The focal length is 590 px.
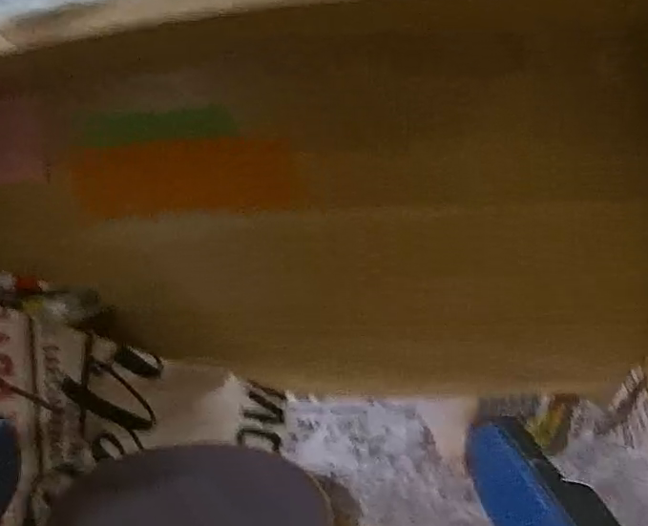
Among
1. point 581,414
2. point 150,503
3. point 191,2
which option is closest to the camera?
point 191,2

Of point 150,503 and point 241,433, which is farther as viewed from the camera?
point 241,433

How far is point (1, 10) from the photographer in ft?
0.82

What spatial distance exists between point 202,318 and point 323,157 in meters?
0.18

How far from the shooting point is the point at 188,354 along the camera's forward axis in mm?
536

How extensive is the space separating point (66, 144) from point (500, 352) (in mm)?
434

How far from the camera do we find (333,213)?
0.49 meters

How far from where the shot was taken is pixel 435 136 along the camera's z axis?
46.2 centimetres

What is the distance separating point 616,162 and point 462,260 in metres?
0.16

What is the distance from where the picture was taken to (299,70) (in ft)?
1.51

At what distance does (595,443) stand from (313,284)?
29.7 centimetres

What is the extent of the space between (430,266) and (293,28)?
23.8 centimetres

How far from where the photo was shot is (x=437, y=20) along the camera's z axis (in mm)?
343

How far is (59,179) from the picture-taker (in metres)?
0.51

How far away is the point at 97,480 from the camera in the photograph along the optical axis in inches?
15.82

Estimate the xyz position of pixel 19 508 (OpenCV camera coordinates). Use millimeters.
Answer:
(-228, 191, 381)

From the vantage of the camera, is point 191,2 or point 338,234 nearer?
point 191,2

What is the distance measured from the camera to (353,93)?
0.46 m

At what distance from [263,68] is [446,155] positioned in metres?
0.16

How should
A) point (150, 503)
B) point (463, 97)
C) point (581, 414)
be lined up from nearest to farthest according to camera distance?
1. point (150, 503)
2. point (463, 97)
3. point (581, 414)

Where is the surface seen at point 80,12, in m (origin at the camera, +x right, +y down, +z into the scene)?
(-0.117, -0.125, 0.256)

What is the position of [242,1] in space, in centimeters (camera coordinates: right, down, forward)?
(-3.5, -12.0, 25.1)

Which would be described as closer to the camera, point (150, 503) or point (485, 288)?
point (150, 503)
